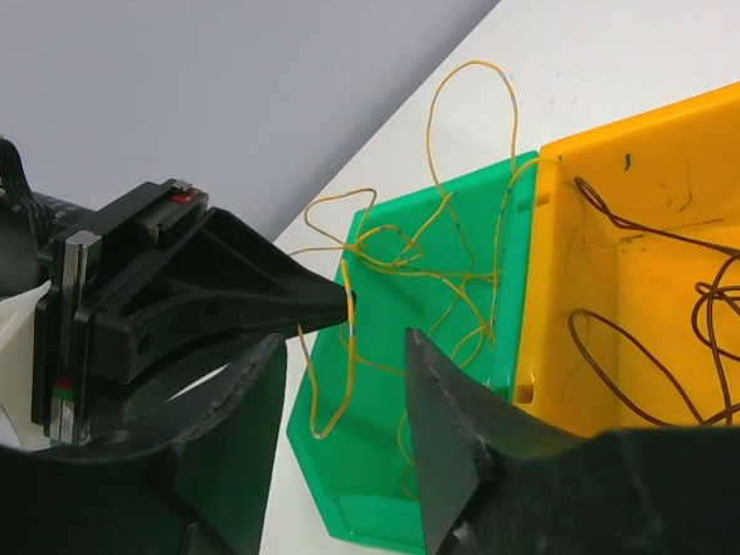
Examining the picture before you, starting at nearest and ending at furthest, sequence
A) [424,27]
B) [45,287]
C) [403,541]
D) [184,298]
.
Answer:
[45,287], [184,298], [403,541], [424,27]

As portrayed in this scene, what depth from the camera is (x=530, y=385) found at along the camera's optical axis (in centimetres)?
17.4

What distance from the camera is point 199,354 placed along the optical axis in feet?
0.623

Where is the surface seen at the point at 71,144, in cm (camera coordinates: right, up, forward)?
(-28.4, 12.7, 46.4)

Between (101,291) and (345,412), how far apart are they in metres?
0.152

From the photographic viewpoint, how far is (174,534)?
0.060m

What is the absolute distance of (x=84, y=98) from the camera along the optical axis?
44.9 centimetres

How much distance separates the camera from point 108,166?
0.485m

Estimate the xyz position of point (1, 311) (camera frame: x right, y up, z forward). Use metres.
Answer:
(-0.102, -0.009, 0.135)

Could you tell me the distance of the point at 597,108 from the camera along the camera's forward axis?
0.336 metres

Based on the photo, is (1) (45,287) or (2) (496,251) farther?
(2) (496,251)

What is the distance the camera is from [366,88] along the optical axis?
1.732 feet

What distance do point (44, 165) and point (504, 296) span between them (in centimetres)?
46.4

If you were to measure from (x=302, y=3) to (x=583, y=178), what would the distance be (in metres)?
0.359

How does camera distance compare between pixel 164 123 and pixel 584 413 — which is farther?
pixel 164 123

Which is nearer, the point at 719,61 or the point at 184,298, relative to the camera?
the point at 184,298

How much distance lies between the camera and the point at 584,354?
207 mm

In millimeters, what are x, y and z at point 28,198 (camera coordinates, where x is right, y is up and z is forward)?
(-123, 29, 175)

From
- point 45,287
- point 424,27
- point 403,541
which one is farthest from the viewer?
point 424,27

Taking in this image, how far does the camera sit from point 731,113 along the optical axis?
0.185 metres

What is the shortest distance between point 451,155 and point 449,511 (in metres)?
0.381

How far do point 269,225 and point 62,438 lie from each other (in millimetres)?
431

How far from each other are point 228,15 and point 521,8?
0.278 m
